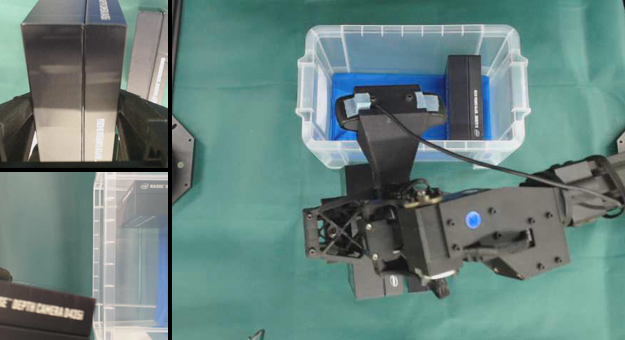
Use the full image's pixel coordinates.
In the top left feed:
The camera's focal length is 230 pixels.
What's the depth to the black box at [74, 87], in cm? Reply in plain English.
Answer: That's 12 centimeters.
What's the depth to pixel [94, 113], in cm? Reply in plain English.
Answer: That's 13 centimeters.
What's the depth to pixel [3, 22], in cm? Reply in plain English.
Answer: That's 44 centimeters.
What's the depth to pixel [110, 93], in cm? Reply in plain English.
Answer: That's 12 centimeters.
What's the depth to pixel [128, 20], in cm? Reply in plain English.
Answer: That's 40 centimeters.
What's the depth to pixel [60, 50], in cm? Reply in plain English.
Answer: That's 11 centimeters.
Find the distance between pixel [8, 91] and the camera. [cm] Reply in plain English.
Answer: It's about 50 centimeters away.
How much is the distance from the black box at [74, 87] to pixel [128, 20], in cm? Reply in plain English.
Answer: My estimate is 31 centimeters.
